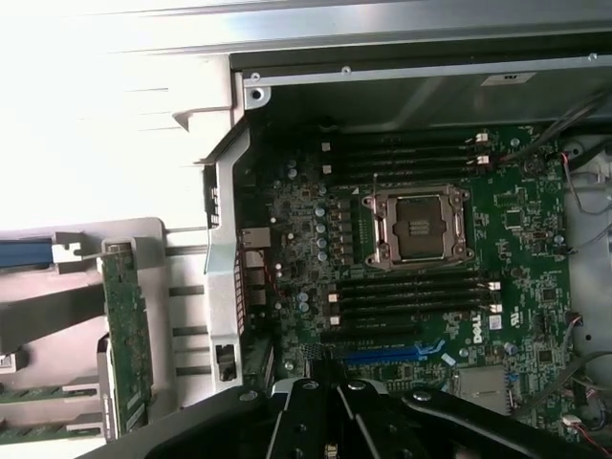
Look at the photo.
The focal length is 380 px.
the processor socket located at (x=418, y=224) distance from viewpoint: 352 millimetres
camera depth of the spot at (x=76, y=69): 371 millimetres
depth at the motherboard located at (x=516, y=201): 356 millimetres
